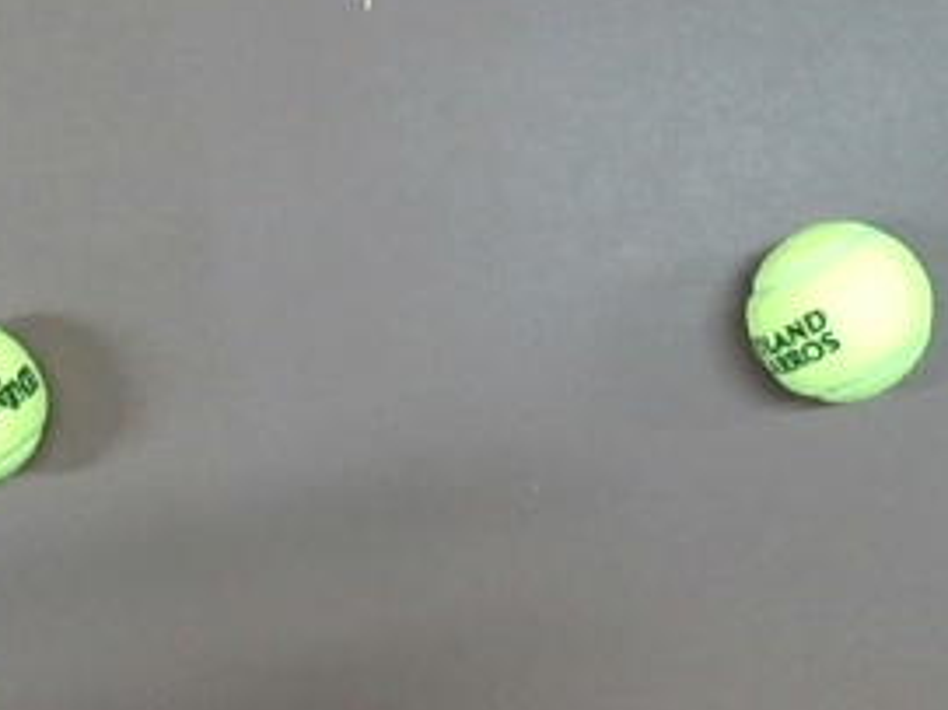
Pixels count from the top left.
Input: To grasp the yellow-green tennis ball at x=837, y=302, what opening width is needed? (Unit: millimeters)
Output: About 65 mm.
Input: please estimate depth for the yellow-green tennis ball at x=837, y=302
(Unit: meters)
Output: About 0.493 m.
